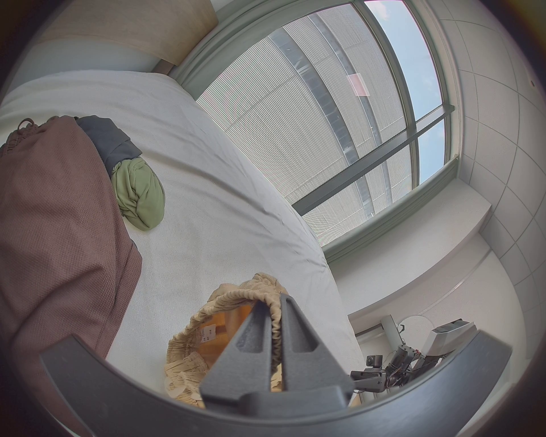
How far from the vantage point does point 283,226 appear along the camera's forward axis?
83.6cm

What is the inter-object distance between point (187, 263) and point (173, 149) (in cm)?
33.0

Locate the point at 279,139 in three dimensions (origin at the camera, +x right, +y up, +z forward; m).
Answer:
(0.058, 0.648, 1.123)

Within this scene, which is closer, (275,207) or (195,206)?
(195,206)

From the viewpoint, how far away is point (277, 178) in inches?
53.19

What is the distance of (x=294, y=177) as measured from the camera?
136.7 centimetres

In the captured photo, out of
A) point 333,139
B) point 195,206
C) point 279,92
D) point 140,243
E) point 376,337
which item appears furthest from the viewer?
point 376,337

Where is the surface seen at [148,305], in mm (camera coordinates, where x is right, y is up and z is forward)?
(-170, -119, 143)

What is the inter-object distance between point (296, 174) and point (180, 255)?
1.275m

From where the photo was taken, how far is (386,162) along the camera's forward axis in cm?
125.8

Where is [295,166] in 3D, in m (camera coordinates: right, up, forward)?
(0.208, 0.479, 1.296)

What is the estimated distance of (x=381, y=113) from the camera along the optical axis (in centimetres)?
100.9

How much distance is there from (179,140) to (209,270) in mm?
424

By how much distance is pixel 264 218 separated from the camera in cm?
66.0

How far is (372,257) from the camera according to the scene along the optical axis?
1.717m

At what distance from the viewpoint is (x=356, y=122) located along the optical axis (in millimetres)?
1073

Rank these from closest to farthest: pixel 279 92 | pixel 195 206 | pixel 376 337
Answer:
pixel 195 206
pixel 279 92
pixel 376 337

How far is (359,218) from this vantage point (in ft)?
5.555

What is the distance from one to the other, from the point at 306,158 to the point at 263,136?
0.434m

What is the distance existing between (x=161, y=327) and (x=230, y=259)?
0.210m

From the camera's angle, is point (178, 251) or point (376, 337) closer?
point (178, 251)

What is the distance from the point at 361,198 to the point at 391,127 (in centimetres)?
84.6

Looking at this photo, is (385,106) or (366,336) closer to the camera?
(385,106)
